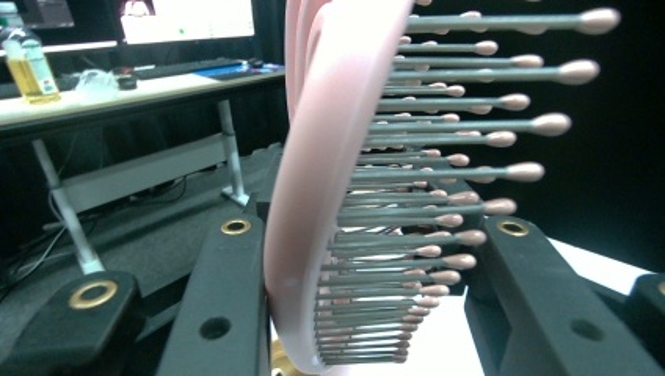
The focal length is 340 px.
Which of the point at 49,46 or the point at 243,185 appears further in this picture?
the point at 243,185

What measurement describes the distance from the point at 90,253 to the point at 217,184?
80.9 cm

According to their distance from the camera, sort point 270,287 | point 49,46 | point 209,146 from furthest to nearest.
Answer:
1. point 209,146
2. point 49,46
3. point 270,287

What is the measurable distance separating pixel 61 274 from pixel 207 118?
3.296 ft

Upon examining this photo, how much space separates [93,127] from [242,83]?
451 mm

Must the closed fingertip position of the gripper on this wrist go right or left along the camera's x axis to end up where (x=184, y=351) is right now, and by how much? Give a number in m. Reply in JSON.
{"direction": "left", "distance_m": 0.031}

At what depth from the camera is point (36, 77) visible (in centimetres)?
90.6

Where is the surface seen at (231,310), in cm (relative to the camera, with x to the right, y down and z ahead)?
(-1.7, 2.0, 5.6)

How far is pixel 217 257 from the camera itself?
0.068 metres

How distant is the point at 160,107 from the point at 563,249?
1002 mm

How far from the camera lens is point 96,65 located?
1.319 meters

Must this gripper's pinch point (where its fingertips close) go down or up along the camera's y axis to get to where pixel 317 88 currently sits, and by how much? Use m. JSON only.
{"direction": "up", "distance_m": 0.017}

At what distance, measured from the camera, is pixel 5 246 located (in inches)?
56.27

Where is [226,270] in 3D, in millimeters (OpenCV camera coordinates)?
(-20, 16, 65)

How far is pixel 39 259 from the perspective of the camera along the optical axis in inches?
59.06

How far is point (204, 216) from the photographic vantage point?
5.806 feet

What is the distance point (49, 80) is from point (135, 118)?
258mm

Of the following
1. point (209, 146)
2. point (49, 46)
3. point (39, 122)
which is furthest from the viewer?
point (209, 146)

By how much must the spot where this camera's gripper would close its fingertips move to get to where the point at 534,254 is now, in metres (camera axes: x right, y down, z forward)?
(0.032, 0.012, -0.041)

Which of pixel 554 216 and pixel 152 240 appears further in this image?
pixel 152 240

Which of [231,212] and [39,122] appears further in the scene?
[231,212]

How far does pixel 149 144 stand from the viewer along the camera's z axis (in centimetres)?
175.4

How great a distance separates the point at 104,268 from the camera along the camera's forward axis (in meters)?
1.421

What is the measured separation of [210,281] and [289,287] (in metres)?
0.014

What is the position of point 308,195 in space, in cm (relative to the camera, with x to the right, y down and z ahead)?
(-0.4, 0.1, 5.5)

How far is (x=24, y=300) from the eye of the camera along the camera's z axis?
1.323 m

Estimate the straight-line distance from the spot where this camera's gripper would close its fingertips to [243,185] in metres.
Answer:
1.999
